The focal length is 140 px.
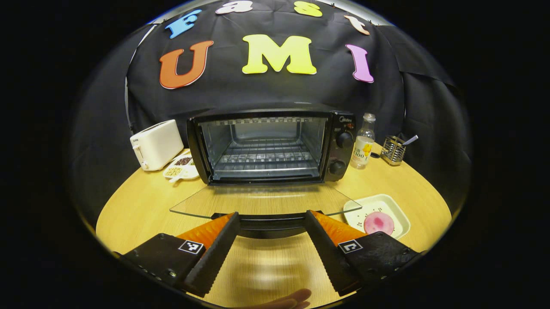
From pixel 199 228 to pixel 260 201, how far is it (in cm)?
19.9

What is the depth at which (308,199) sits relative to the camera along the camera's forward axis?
28.4 cm

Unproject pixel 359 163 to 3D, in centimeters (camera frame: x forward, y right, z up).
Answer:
(36.5, 26.9, -2.1)

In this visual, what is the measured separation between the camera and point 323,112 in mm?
234

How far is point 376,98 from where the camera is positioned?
545 millimetres

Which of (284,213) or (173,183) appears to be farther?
(173,183)

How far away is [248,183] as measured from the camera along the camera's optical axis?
313mm

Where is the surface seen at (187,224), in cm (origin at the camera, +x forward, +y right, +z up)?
(21.4, -18.1, -16.0)

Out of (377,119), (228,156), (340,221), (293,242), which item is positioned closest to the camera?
(293,242)

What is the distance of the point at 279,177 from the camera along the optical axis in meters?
0.313

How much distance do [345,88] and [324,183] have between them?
0.546 m

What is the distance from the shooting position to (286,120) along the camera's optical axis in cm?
24.3

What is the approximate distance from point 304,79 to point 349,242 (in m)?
0.639

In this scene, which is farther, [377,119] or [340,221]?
[377,119]

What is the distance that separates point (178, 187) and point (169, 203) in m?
0.070

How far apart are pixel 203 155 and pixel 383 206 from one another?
43.0 cm

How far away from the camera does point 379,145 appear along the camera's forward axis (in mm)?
544

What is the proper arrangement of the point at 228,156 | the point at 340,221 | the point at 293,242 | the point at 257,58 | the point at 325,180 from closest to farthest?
the point at 293,242, the point at 340,221, the point at 325,180, the point at 228,156, the point at 257,58

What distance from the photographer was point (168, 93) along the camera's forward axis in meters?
0.457

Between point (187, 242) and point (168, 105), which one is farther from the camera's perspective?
point (168, 105)

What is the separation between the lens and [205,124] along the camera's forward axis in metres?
0.243

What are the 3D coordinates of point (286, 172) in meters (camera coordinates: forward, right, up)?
(0.323, 0.033, -0.041)

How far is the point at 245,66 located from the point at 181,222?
66.6 cm
